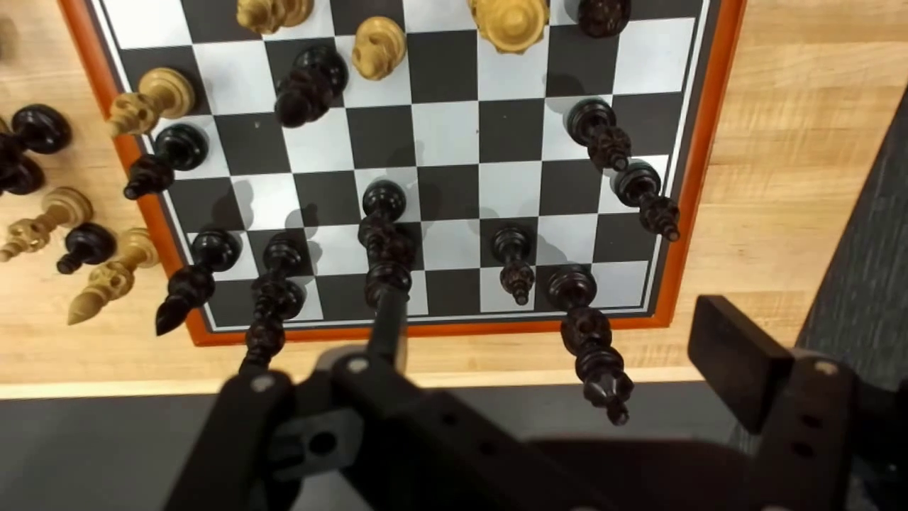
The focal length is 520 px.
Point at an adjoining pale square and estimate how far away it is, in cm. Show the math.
Location: (508, 179)
Opposite edges: (478, 190), (539, 188)
Size in the image = sqrt((539 - 478)^2 + (190 - 188)^2) = 61 px
Actual size ≈ 3.9 cm
Depth = focal length * actual size / size in the image = 520 * 3.9 / 61 = 33.2 cm
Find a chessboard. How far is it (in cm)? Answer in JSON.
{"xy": [449, 128], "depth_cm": 31.6}
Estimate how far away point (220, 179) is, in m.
0.332
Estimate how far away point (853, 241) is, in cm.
160.6
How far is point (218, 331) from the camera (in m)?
0.399
